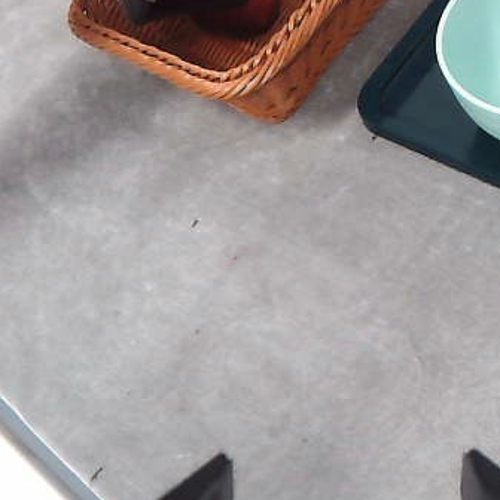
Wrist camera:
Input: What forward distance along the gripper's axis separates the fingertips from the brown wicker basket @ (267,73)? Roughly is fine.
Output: 29 cm.
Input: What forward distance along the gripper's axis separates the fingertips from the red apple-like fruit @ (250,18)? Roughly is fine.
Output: 38 cm.
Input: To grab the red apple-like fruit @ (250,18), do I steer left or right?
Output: Left.
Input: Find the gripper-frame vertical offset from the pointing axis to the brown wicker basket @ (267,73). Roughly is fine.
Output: Up: 6 cm.
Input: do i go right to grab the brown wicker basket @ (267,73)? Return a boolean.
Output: False
